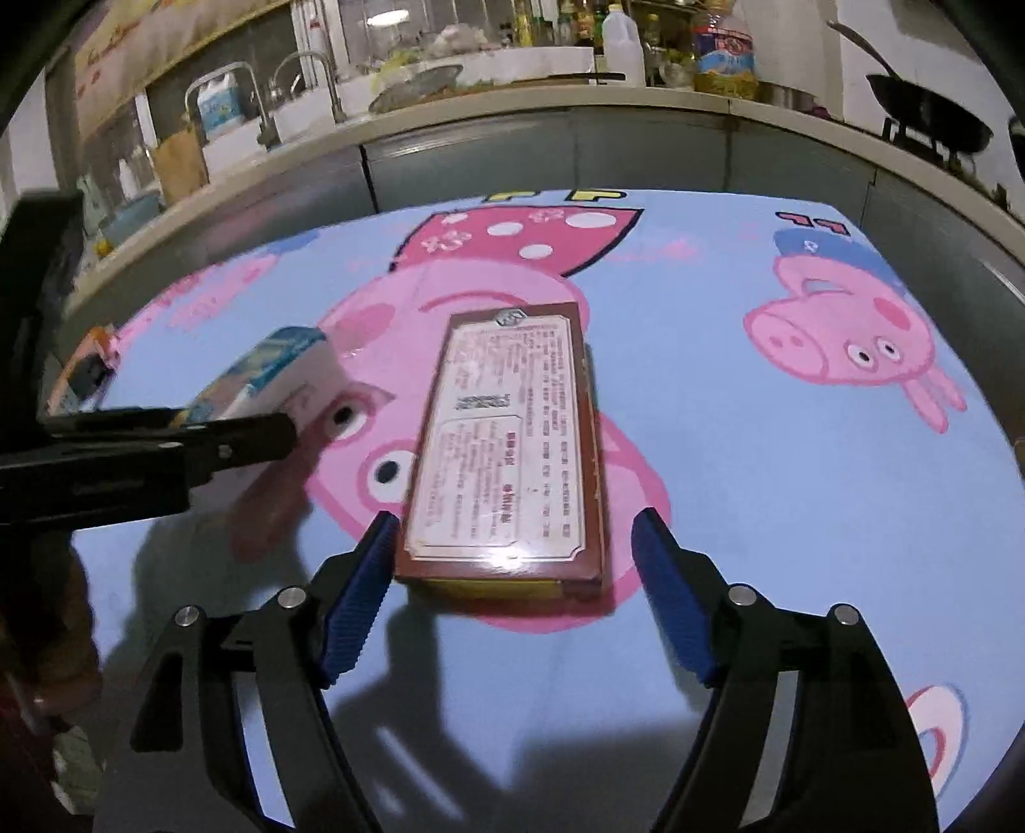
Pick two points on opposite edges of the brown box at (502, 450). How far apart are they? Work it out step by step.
Actual span ≈ 5.9 cm
Edge pixels: (417, 450), (598, 450)
Span in the image = 598 − 417 = 181 px
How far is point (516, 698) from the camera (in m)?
0.096
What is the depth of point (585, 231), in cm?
27.5
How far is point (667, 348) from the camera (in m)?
0.178
